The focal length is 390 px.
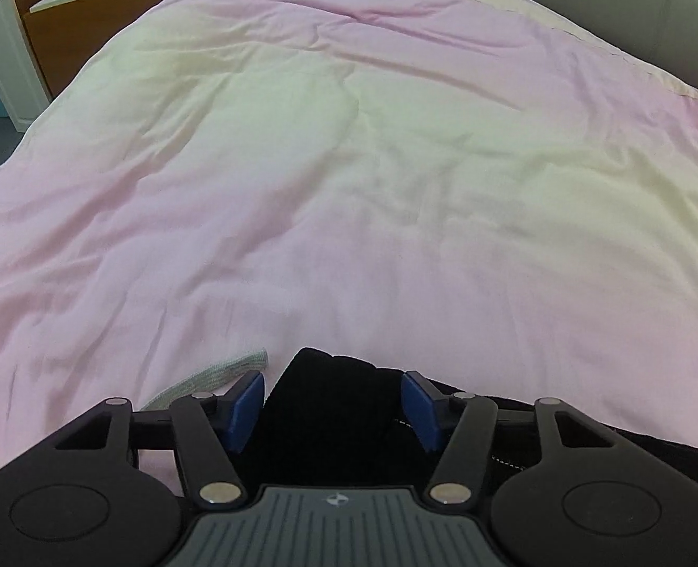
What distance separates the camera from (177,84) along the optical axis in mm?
298

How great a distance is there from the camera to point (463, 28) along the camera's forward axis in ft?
1.353

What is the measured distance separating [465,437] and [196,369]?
146 mm

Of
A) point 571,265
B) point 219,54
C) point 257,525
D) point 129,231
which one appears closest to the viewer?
point 257,525

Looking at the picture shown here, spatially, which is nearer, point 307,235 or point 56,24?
point 307,235

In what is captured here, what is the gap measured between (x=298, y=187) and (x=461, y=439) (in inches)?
8.67

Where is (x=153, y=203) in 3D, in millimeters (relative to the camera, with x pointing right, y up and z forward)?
(-134, 55, 239)

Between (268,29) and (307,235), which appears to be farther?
(268,29)

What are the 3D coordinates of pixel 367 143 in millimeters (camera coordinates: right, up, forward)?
(15, 111, 296)

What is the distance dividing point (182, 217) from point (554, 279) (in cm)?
26.2

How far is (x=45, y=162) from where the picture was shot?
0.788ft

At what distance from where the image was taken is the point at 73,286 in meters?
0.194

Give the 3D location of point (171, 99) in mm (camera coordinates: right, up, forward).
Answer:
(-156, 163, 290)

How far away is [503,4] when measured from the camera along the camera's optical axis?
50.0 centimetres

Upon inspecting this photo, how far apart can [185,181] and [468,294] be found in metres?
0.209

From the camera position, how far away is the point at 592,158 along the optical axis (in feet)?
1.040

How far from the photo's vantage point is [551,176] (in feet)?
0.982

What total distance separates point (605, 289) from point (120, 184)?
1.221 feet

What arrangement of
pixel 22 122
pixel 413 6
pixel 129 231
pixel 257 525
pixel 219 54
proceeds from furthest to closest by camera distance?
pixel 22 122, pixel 413 6, pixel 219 54, pixel 129 231, pixel 257 525

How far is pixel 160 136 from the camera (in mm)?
271

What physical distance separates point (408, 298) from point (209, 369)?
12.4 centimetres

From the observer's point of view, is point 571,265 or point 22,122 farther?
point 22,122

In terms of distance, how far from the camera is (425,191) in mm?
280
